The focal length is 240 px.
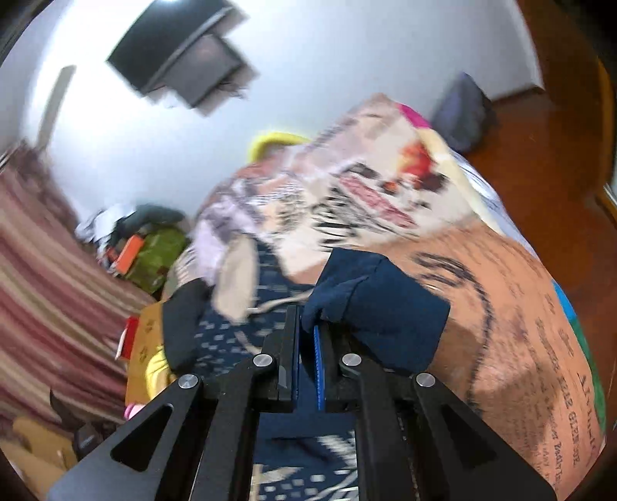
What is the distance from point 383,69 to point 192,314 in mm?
1442

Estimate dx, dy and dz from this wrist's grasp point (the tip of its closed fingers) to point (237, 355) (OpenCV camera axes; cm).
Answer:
(-10.9, 13.6, 24.1)

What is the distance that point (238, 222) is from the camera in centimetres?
67.1

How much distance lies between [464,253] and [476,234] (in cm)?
6.9

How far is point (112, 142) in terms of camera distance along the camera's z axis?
115.2cm

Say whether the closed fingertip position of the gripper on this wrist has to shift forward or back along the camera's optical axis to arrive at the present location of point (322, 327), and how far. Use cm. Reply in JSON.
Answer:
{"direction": "back", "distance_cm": 3.0}

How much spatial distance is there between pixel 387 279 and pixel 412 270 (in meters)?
0.151

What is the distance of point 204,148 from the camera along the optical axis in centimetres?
132.4

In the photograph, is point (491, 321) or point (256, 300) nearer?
point (491, 321)

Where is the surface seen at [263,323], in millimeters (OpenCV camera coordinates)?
(-52, 96, 319)

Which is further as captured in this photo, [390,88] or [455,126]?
[390,88]

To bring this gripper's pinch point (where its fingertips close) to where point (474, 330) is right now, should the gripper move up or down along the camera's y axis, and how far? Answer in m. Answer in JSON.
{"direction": "down", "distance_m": 0.039}

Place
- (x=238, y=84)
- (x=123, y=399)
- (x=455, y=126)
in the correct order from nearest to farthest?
(x=455, y=126)
(x=238, y=84)
(x=123, y=399)

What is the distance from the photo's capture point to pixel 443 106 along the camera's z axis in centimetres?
92.0

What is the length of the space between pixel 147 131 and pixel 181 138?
0.268 metres

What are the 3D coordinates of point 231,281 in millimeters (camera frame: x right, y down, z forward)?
(-125, 49, 414)

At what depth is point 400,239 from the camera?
31.3 cm

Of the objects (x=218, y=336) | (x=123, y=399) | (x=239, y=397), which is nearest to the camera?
(x=239, y=397)

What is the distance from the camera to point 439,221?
0.349 metres

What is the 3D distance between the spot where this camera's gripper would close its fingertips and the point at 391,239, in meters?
0.237

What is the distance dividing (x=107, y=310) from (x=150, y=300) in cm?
41.0

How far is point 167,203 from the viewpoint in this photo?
5.250 ft

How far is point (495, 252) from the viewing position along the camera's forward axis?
22.7 cm

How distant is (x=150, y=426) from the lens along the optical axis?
4.5cm

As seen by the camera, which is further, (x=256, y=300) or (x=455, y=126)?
(x=455, y=126)

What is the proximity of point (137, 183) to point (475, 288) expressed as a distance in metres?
1.971

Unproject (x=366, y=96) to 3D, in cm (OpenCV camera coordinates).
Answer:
(37.1, -90.3, 110.6)
